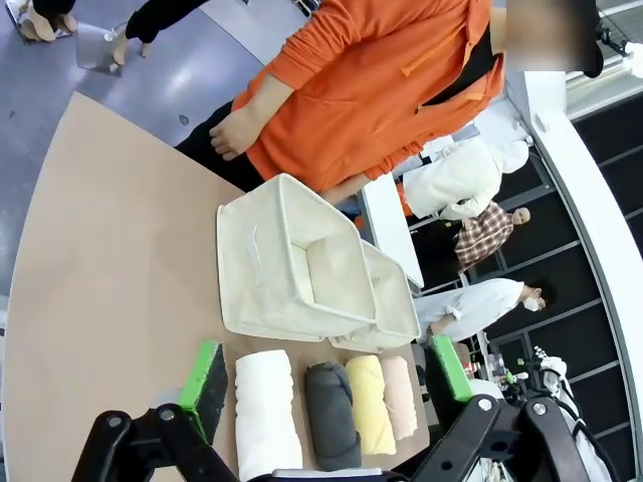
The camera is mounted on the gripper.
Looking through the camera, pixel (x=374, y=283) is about 101.3 centimeters away.
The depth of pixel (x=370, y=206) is 143.6 centimeters.
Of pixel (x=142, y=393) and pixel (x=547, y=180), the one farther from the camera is pixel (x=547, y=180).
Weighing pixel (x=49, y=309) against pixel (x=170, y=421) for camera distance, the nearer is pixel (x=170, y=421).
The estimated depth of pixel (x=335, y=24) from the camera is 53.3 centimeters.
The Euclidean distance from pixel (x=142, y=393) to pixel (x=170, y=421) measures 33.4 centimeters.
